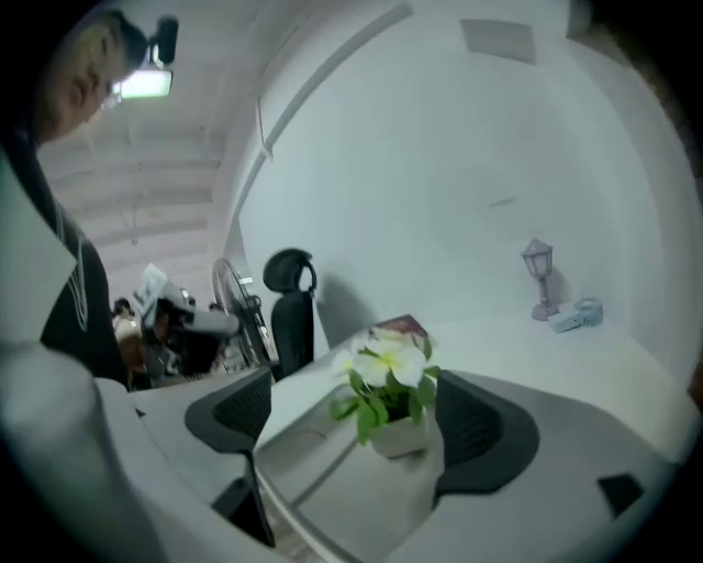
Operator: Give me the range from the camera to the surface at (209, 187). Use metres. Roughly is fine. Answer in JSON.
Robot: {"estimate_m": 2.35}
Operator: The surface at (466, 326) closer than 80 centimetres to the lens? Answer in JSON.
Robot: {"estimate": true}
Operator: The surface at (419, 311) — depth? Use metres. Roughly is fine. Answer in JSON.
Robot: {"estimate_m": 0.56}
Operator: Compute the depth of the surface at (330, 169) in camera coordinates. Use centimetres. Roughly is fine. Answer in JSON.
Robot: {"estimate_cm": 68}
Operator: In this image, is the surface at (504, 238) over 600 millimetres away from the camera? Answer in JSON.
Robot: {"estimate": false}
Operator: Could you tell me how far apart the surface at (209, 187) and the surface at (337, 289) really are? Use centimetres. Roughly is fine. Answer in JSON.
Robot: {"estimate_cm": 361}
